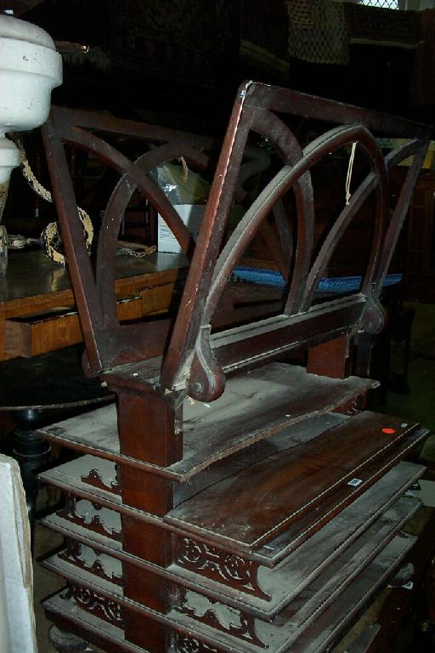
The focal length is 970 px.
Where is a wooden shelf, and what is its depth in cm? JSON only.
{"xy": [223, 417], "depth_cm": 136.1}
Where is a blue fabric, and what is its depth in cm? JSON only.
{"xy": [323, 283], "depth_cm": 252.7}
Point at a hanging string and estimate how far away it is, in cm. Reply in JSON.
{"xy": [350, 173], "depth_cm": 136.9}
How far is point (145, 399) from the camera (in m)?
1.21
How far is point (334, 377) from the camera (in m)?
1.57
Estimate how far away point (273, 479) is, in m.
1.28
